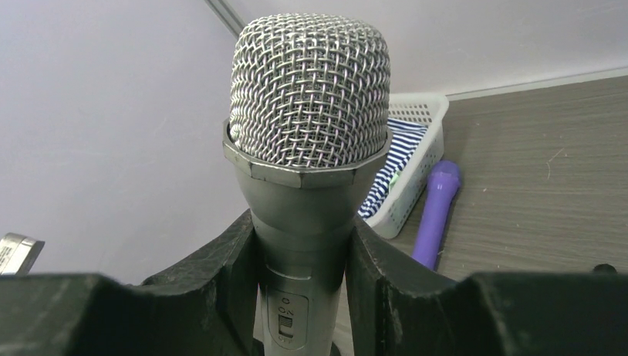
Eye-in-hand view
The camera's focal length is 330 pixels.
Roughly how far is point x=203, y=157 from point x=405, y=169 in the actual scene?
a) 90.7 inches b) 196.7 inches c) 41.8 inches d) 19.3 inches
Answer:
d) 19.3 inches
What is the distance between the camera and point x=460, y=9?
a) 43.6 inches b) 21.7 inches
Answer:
b) 21.7 inches
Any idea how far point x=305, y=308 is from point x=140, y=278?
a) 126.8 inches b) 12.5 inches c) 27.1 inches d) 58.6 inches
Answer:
c) 27.1 inches
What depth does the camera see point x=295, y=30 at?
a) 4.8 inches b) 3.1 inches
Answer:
b) 3.1 inches
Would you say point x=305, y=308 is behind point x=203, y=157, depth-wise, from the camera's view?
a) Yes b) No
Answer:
b) No
